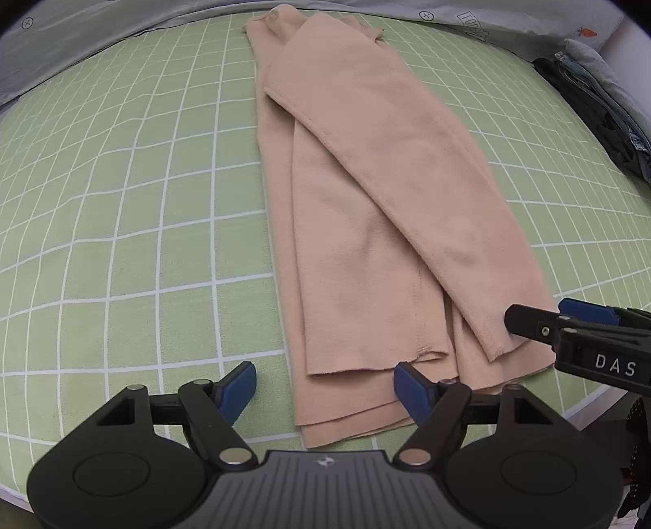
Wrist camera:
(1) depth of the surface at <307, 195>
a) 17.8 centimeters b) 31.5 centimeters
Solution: a) 17.8 centimeters
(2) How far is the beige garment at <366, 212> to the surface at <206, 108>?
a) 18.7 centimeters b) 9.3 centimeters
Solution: a) 18.7 centimeters
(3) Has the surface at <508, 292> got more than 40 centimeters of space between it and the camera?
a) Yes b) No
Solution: b) No
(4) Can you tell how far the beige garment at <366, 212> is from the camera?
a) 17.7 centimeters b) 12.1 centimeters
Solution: a) 17.7 centimeters
